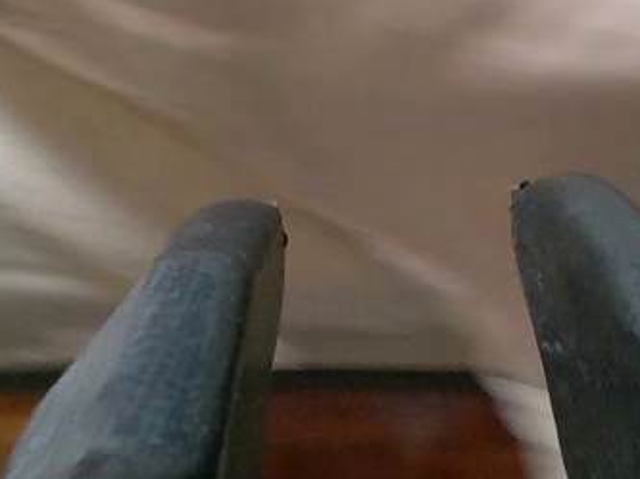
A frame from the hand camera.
is the point at (531, 20) closer than 30 centimetres to the camera yes
Based on this photo, what's the distance between the point at (145, 289) and the point at (241, 291)? Use cm. 0.8 centimetres
Distance of the point at (612, 56) from the lens? Use cm. 13.0 centimetres
What depth does the camera see the point at (241, 291) at? Use cm. 7.2 centimetres
Need depth of the point at (594, 381) from the camera. Use cm. 7.3 centimetres
What's the length of the vector from the point at (594, 381) to the point at (608, 272)? Use cm. 1.1 centimetres
Depth estimate for the point at (608, 272), please. Use cm. 7.1 centimetres
